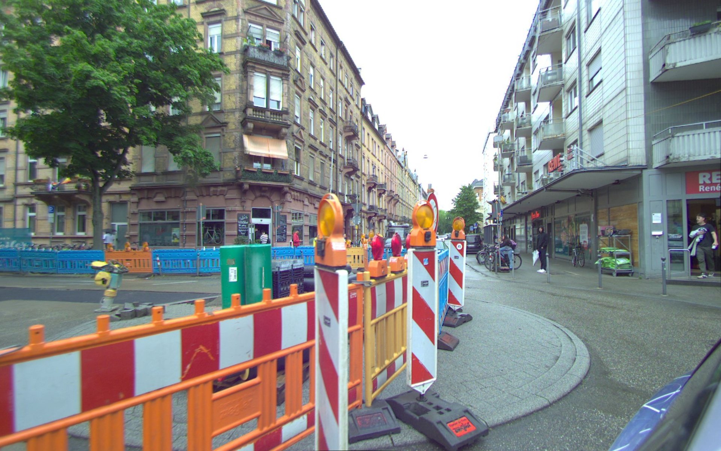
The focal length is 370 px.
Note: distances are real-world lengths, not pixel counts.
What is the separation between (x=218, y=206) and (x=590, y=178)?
18.9m

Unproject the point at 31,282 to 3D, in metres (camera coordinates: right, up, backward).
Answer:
(-11.44, -2.10, -13.15)

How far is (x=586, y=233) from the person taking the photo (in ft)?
57.9

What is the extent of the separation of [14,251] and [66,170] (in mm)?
4344

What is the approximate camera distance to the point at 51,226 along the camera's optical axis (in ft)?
84.8

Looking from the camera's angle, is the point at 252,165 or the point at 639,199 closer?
the point at 639,199

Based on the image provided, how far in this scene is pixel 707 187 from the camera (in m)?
11.3

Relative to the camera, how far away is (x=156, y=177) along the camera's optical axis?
2357cm

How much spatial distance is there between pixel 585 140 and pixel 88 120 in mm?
21963

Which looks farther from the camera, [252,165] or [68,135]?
[252,165]

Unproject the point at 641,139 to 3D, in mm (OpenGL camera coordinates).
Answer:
(9404, 2594, -12272)

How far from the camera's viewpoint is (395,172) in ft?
227

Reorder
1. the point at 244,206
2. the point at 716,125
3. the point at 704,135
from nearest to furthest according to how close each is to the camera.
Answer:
the point at 704,135, the point at 716,125, the point at 244,206

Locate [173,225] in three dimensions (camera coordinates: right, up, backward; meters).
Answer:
(-11.32, -0.27, -23.19)

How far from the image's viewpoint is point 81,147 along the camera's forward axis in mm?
16582

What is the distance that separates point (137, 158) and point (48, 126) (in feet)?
28.9

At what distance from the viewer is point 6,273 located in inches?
661

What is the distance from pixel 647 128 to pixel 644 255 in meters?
4.02

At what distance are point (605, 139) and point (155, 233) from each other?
24.4 metres

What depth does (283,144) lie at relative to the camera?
75.1 feet

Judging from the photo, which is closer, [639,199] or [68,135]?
[639,199]

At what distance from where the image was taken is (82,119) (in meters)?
16.1

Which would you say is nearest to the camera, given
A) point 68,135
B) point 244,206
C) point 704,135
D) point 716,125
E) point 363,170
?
point 704,135
